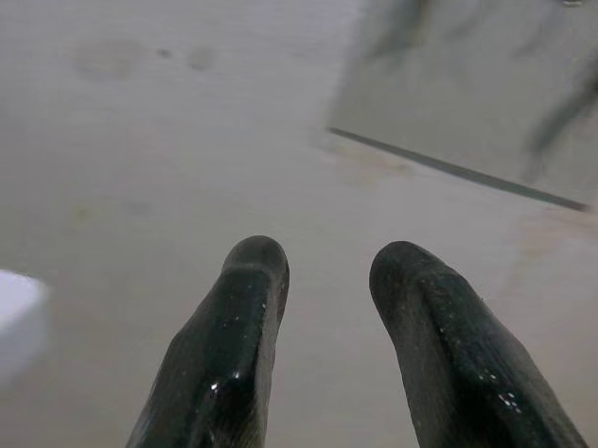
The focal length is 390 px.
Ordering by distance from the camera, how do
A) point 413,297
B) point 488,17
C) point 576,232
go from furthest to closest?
point 576,232, point 488,17, point 413,297

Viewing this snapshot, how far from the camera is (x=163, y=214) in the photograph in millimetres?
494

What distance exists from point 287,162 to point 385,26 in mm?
172

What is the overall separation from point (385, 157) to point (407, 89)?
2.93 inches

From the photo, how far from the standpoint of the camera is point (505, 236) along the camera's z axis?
0.442 m

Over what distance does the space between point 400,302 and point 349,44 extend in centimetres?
36.2

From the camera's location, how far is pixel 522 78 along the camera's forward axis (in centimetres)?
37.4

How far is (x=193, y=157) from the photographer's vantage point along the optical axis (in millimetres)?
459

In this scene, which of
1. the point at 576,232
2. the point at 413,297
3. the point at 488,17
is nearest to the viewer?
the point at 413,297

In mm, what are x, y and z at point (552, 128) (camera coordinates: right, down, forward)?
(260, -99, 388)

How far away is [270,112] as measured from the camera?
0.426 metres

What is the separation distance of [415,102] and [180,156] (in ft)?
0.903

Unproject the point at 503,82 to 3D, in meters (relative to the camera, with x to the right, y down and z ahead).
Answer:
(0.205, -0.141, 0.378)

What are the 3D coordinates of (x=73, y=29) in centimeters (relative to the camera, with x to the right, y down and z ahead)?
(-24.7, -21.3, 42.0)

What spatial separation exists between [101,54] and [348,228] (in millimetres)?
343

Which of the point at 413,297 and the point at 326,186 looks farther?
the point at 326,186

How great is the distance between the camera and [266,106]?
1.390ft

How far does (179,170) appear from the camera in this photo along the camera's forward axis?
468mm

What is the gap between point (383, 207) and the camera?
44.9 cm

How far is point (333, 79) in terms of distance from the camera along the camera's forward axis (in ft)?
1.319

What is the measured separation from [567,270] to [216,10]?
0.493 m

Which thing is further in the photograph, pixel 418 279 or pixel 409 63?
pixel 409 63

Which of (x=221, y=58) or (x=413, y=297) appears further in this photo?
(x=221, y=58)
